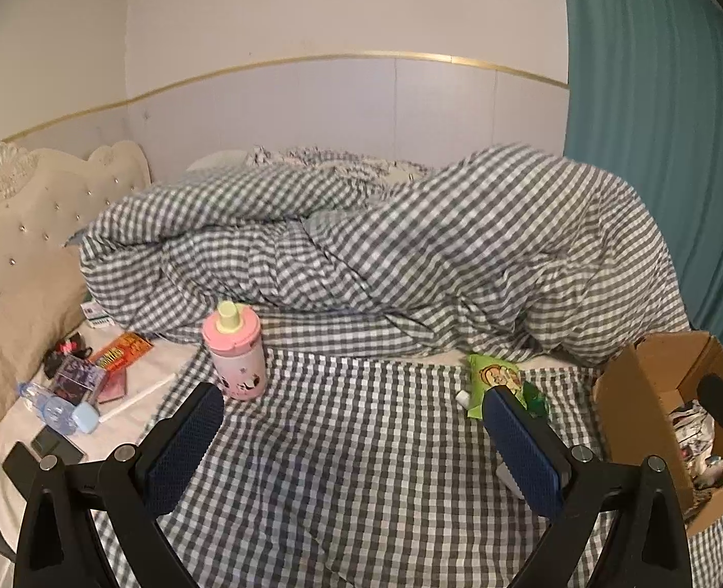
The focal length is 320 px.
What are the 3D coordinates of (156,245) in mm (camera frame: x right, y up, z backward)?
(-376, 90, -489)

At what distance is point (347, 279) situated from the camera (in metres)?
0.456

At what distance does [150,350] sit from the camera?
1.727ft

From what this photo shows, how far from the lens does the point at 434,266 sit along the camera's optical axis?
0.441 m

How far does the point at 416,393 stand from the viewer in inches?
18.40

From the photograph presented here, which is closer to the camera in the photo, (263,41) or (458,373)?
(458,373)

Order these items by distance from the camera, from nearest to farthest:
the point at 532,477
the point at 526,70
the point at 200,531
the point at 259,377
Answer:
the point at 532,477 → the point at 200,531 → the point at 259,377 → the point at 526,70

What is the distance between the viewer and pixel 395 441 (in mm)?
396

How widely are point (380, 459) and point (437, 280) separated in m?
0.264

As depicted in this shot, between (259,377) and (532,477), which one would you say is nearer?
(532,477)

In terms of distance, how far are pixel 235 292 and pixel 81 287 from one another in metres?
0.497

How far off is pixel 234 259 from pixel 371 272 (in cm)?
22.7

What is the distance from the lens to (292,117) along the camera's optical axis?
111.9 centimetres

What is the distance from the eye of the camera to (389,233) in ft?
1.357

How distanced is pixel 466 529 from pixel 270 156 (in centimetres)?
97.3

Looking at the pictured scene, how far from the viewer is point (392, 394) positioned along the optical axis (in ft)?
1.523

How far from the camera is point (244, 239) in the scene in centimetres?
50.0

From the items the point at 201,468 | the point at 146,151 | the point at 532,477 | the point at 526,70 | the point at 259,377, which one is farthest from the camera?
the point at 146,151

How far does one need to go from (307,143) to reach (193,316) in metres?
0.939

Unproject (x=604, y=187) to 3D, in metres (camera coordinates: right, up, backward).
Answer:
(0.444, 0.194, -0.426)

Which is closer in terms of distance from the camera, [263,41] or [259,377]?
[259,377]

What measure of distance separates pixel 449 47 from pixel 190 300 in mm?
1205

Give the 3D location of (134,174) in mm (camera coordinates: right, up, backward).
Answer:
(-1101, 585, -1164)
